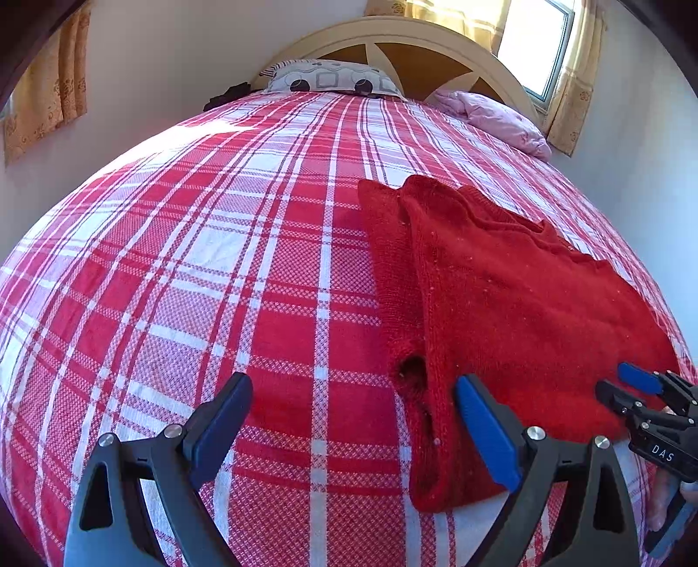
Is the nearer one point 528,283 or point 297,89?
point 528,283

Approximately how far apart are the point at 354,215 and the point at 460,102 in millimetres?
1188

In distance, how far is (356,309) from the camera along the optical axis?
16.2cm

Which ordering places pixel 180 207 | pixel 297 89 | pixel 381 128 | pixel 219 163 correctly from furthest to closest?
pixel 297 89
pixel 381 128
pixel 219 163
pixel 180 207

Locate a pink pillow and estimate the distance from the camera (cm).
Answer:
(497, 117), 85.2 cm

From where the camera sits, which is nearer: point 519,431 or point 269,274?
point 519,431

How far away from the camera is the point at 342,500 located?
0.297 feet

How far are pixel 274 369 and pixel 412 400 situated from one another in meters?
0.07

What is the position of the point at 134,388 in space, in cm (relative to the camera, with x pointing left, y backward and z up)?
(11.2, -9.9, -4.5)

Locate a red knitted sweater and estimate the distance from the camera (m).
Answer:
(515, 305), 0.144 m

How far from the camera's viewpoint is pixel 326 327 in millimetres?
150

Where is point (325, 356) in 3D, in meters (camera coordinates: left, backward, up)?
(0.013, -0.138, -0.029)

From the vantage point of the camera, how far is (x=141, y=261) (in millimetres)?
154

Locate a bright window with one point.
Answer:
[536,44]

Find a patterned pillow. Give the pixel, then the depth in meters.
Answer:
(331, 78), 0.813 meters

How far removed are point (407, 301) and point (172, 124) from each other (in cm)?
189.7

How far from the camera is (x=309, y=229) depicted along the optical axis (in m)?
0.21

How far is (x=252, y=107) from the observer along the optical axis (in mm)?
528

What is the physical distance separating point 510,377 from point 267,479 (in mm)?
122

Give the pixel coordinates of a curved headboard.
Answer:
(415,47)

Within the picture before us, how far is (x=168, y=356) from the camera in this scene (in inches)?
4.65

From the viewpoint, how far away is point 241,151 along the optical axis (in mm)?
298
